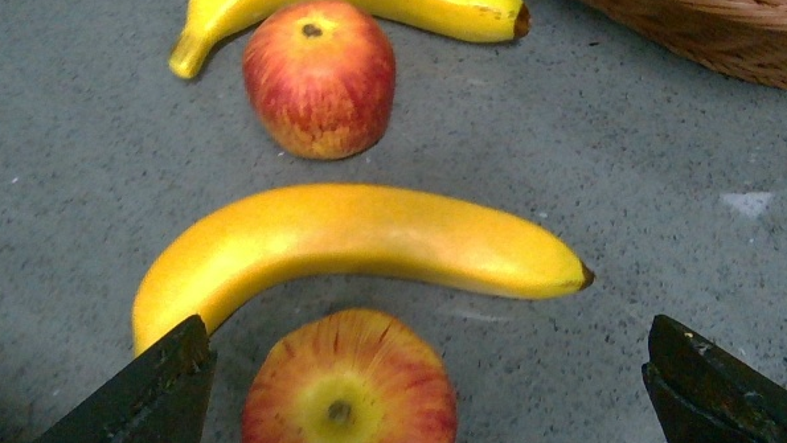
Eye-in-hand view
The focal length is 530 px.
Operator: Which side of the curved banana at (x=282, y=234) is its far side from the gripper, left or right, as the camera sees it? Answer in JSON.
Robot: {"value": "left"}
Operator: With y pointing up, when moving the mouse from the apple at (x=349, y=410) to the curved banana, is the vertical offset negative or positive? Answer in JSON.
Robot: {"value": "positive"}
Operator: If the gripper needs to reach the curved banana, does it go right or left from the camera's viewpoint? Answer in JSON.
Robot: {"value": "left"}
